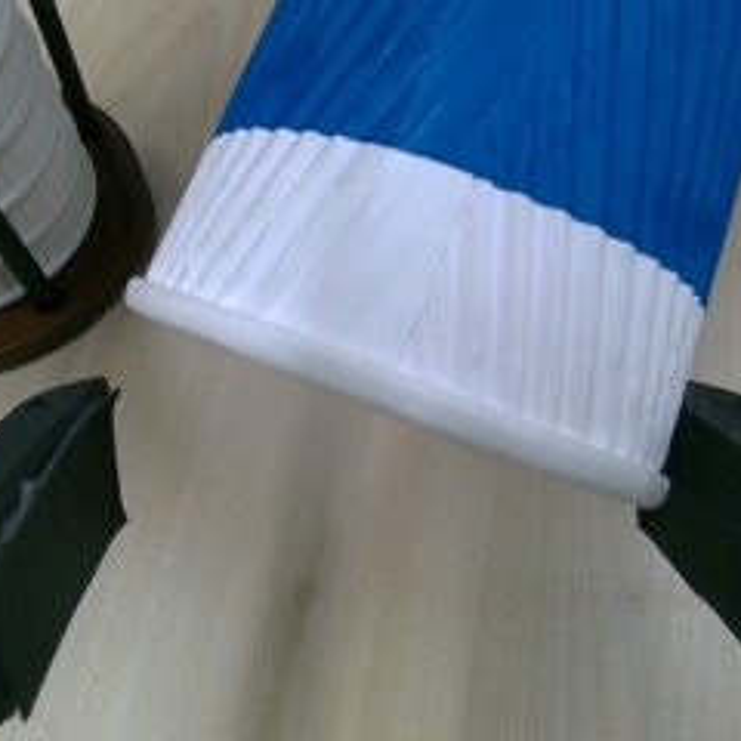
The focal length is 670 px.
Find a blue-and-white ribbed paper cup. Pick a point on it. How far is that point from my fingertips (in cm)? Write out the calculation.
Where the fingertips would meet: at (369, 415), depth ~ 11.4 cm
Blue-and-white ribbed paper cup: at (446, 236), depth ~ 6.2 cm
Forward = object depth - fingertip depth = 6.2 - 11.4 = -5.2 cm
Right of the fingertips ~ 0.3 cm
Down from the fingertips ~ -2.0 cm
Total distance = sqrt(forward**2 + right**2 + down**2) = sqrt((-5.2)**2 + 0.3**2 + (-2.0)**2) = 5.6 cm
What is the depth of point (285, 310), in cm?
6.4
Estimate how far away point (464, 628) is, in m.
0.164
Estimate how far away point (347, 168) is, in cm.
6.5
